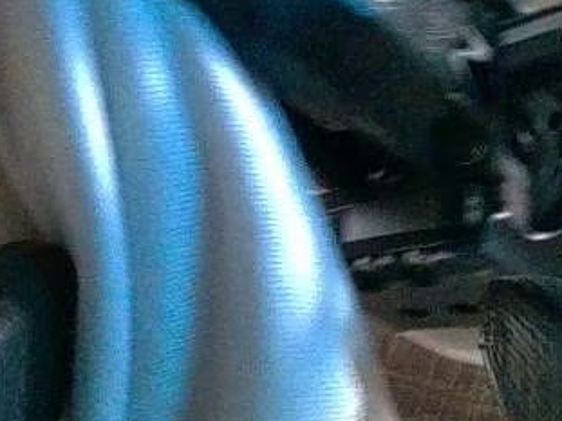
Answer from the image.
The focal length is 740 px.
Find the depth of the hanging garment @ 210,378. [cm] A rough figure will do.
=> approximately 8 centimeters
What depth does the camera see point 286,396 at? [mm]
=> approximately 85 millimeters
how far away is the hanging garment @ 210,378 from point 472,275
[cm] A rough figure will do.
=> approximately 6 centimeters
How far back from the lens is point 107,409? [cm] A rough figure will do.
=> approximately 8 centimeters
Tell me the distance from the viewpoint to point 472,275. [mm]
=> approximately 129 millimeters
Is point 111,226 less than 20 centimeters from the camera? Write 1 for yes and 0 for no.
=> 1
